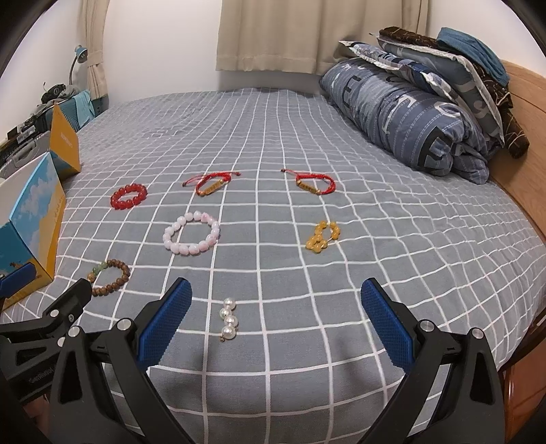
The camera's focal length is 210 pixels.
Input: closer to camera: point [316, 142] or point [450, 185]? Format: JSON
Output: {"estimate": "point [450, 185]"}
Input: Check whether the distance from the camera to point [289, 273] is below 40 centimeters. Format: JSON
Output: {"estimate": true}
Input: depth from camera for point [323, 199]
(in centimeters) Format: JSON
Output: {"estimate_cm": 32.4}
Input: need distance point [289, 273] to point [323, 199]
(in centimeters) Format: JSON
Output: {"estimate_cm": 15.1}
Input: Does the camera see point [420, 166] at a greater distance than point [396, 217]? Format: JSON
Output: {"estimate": true}
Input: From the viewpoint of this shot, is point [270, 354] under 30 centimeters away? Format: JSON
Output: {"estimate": true}
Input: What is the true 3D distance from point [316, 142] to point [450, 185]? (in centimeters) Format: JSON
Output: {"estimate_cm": 40.2}
